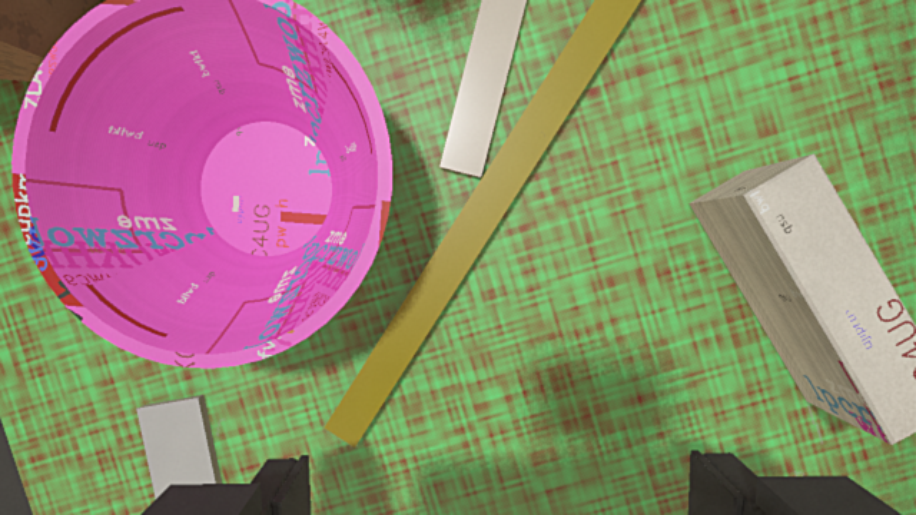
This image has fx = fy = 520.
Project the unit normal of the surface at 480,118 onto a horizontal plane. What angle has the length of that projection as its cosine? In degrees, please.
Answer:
90
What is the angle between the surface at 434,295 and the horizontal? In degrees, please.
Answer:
0
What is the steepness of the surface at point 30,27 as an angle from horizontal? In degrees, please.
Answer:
90
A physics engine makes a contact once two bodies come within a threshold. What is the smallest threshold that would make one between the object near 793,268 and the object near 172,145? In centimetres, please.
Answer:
8.4
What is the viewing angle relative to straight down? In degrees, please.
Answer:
4
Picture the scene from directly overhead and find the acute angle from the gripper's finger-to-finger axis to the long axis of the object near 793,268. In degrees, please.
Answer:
60
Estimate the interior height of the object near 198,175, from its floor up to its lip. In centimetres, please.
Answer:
3.8
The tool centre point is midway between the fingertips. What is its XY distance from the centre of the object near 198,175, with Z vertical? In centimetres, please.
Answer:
10.5
